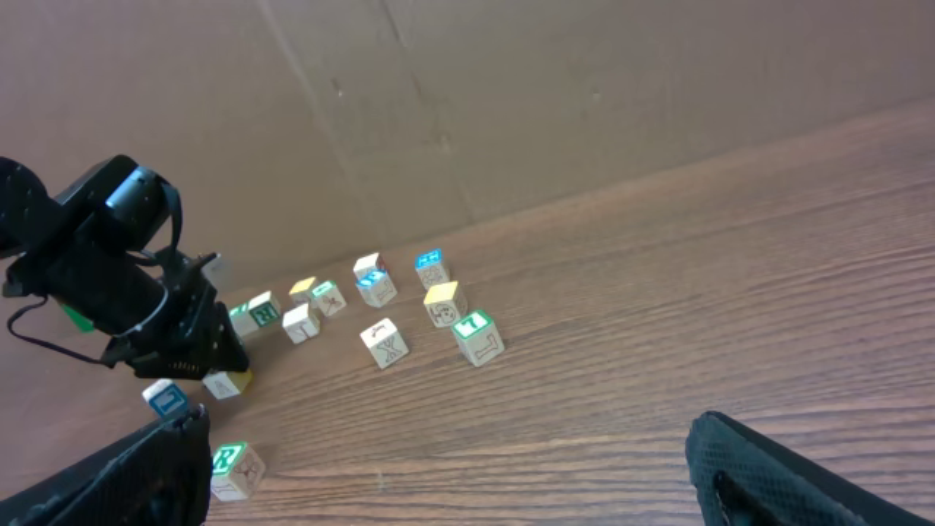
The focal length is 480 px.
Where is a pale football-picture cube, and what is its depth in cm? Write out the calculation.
Position in the image: (382, 336)
Opposite edges: (374, 326), (396, 360)
Apparent size = sqrt((396 - 374)**2 + (360 - 326)**2) = 40 px
True size ~ 3.8 cm
Distance from the camera = focal length * true size / apparent size = 480 * 3.8 / 40 = 45.6 cm
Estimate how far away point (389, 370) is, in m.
0.435
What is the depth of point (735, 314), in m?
0.336
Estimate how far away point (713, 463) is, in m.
0.087
